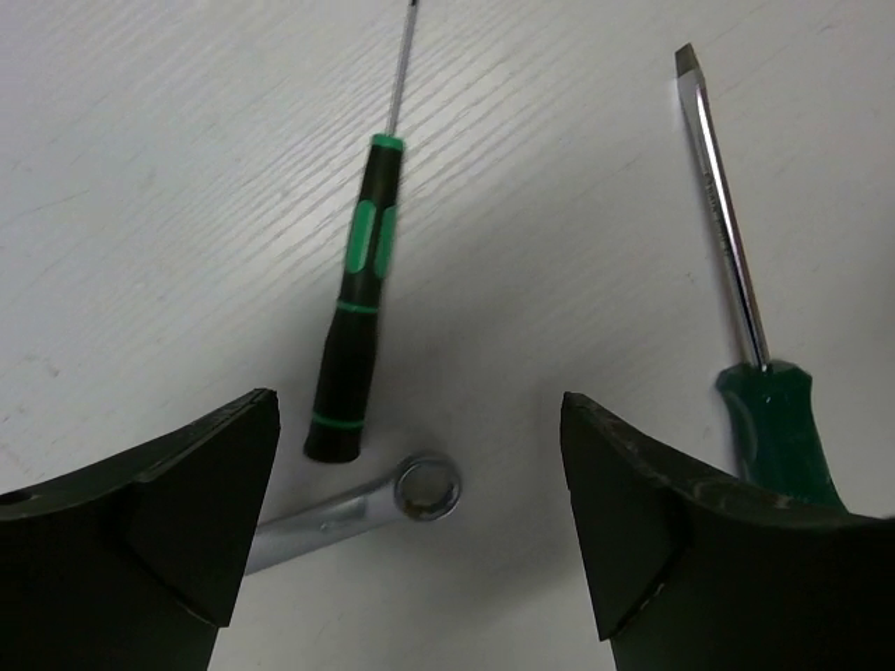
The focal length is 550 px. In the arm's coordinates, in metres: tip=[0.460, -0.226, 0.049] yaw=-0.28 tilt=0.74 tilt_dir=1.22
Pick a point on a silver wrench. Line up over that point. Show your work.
Silver wrench: pixel (418, 489)
Spot straight below the gripper: (415, 379)
Offset right in the picture ~ 0.000 m
Offset up in the picture ~ -0.037 m
Picture right, in the arm's axes = (cos(yaw), sin(yaw)) = (cos(-0.28), sin(-0.28)) = (0.961, -0.276)
Picture up, in the arm's axes = (-sin(yaw), cos(yaw)) = (0.276, 0.961)
Move = offset right * picture right + offset up * picture up = 0.000 * (0.961, -0.276) + (-0.037) * (0.276, 0.961) = (-0.010, -0.036) m
New position = tip + move = (0.460, -0.226) + (-0.010, -0.036) = (0.450, -0.262) m
Length of the move = sqrt((-0.010)**2 + (-0.036)**2) = 0.037 m
Lined up before moving (within 0.02 m)? 0.037 >= 0.02, so no
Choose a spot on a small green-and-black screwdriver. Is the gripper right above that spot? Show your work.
Small green-and-black screwdriver: pixel (355, 313)
Spot straight below the gripper: (415, 379)
Offset right in the picture ~ -0.018 m
Offset up in the picture ~ 0.023 m
Picture right, in the arm's axes = (cos(yaw), sin(yaw)) = (cos(-0.28), sin(-0.28)) = (0.961, -0.276)
Picture up, in the arm's axes = (-sin(yaw), cos(yaw)) = (0.276, 0.961)
Move = offset right * picture right + offset up * picture up = -0.018 * (0.961, -0.276) + 0.023 * (0.276, 0.961) = (-0.011, 0.027) m
New position = tip + move = (0.460, -0.226) + (-0.011, 0.027) = (0.449, -0.199) m
Length of the move = sqrt((-0.011)**2 + 0.027**2) = 0.029 m
Lined up (within 0.02 m)? 0.029 >= 0.02, so no
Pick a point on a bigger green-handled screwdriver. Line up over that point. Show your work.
Bigger green-handled screwdriver: pixel (762, 404)
Spot straight below the gripper: (415, 379)
Offset right in the picture ~ 0.106 m
Offset up in the picture ~ -0.005 m
Picture right, in the arm's axes = (cos(yaw), sin(yaw)) = (cos(-0.28), sin(-0.28)) = (0.961, -0.276)
Picture up, in the arm's axes = (-sin(yaw), cos(yaw)) = (0.276, 0.961)
Move = offset right * picture right + offset up * picture up = 0.106 * (0.961, -0.276) + (-0.005) * (0.276, 0.961) = (0.100, -0.034) m
New position = tip + move = (0.460, -0.226) + (0.100, -0.034) = (0.560, -0.260) m
Length of the move = sqrt(0.100**2 + (-0.034)**2) = 0.106 m
Lined up before moving (within 0.02 m)? 0.106 >= 0.02, so no
